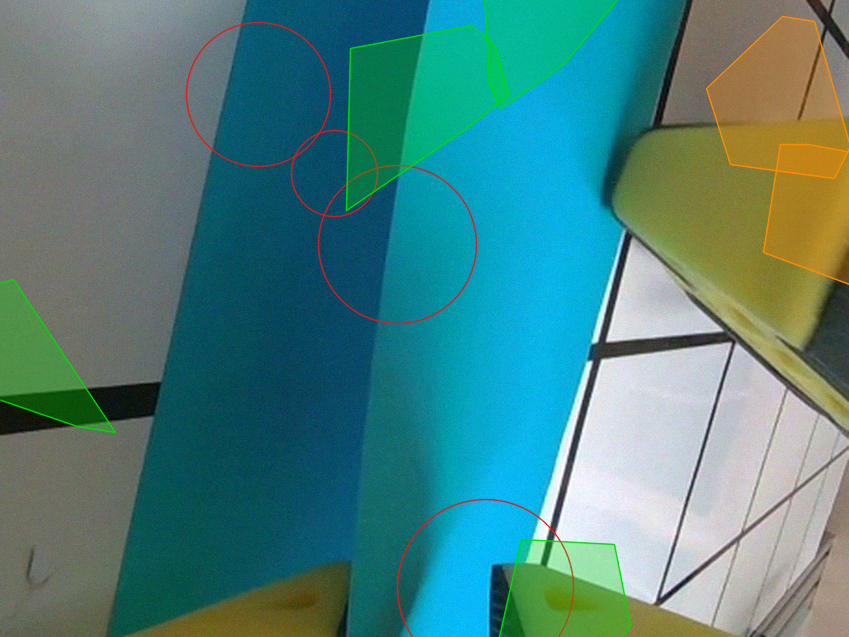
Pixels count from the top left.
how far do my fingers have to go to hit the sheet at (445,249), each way 0.1 centimetres right, 3.9 centimetres up, 2.2 centimetres forward.
